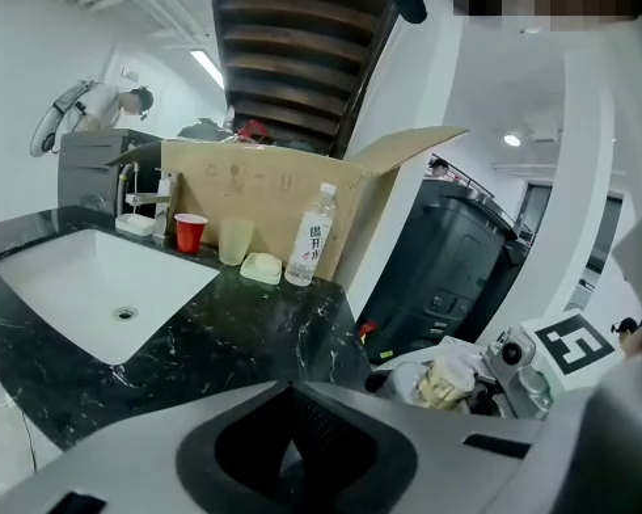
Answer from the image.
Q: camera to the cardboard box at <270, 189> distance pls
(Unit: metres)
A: Roughly 0.434 metres.
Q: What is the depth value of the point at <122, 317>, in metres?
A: It's 0.166 metres away.
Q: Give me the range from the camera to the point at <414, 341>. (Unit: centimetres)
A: Approximately 88.4 centimetres.
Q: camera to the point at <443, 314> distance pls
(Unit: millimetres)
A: I'd say 868 millimetres.
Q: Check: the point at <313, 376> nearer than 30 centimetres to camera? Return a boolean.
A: True
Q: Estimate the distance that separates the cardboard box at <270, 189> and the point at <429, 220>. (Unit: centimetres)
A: Straight line: 70.3 centimetres.
